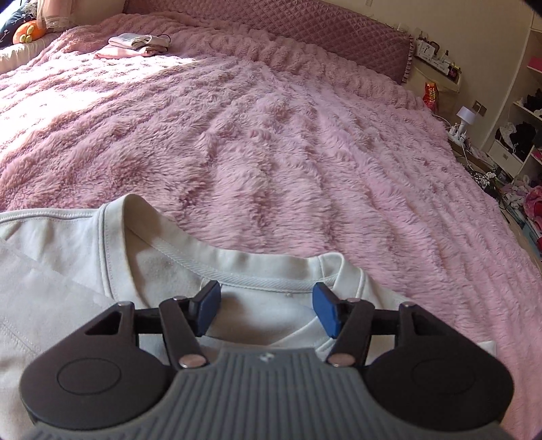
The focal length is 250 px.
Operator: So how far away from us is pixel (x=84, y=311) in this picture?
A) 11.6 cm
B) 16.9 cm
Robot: A
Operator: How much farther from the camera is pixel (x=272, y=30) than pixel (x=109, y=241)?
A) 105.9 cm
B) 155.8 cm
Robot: A
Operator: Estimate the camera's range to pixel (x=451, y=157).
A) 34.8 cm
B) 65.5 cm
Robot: B
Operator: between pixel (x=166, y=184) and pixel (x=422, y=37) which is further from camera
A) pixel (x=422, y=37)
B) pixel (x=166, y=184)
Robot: A
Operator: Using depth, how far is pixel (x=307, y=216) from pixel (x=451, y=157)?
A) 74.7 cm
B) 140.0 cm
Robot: A
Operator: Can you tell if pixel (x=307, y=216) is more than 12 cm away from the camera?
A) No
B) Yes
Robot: B
